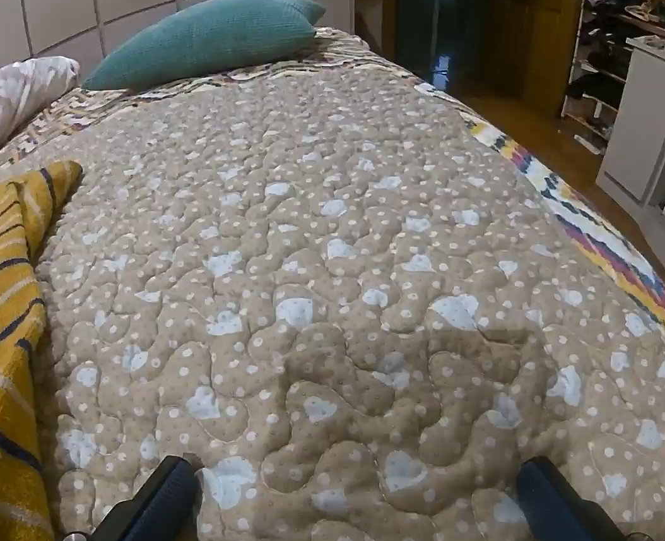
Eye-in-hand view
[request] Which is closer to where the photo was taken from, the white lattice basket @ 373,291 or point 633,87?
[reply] Not found.
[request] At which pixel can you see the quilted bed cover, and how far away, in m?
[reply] 364,266, 0.156 meters
